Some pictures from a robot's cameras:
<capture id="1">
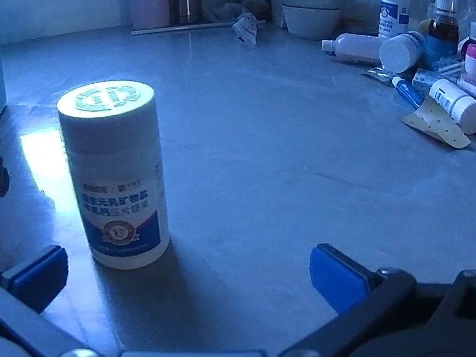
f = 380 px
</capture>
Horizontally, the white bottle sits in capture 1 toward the left.
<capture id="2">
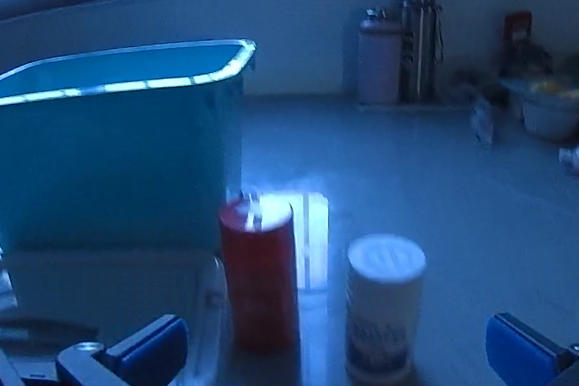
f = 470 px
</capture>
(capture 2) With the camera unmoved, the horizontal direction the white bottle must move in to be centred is left.
